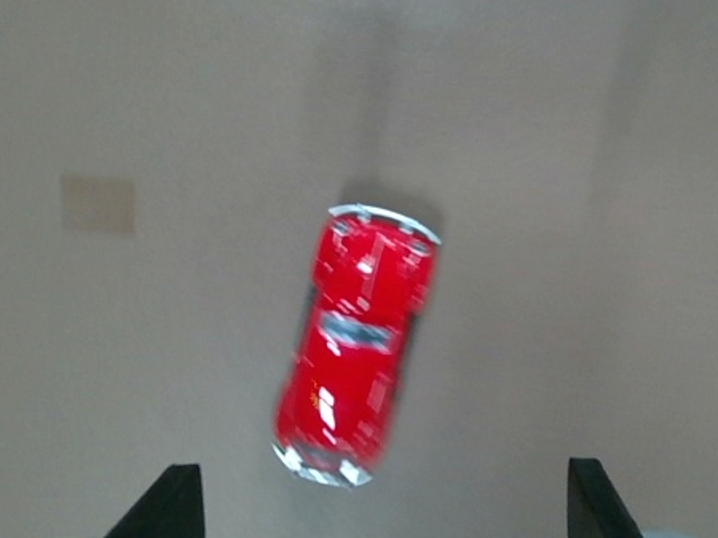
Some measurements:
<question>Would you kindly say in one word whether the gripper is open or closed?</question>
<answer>Open</answer>
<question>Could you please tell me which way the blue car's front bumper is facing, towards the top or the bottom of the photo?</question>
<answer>The car is actually red.</answer>
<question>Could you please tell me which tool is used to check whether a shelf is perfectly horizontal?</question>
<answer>A spirit level</answer>
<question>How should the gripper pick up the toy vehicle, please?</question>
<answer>Turn the gripper to line up with the vehicle's slight tilt, then grasp it gently across its narrow sides.</answer>
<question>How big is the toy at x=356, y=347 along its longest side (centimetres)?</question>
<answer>About 11.1 centimetres, I think.</answer>
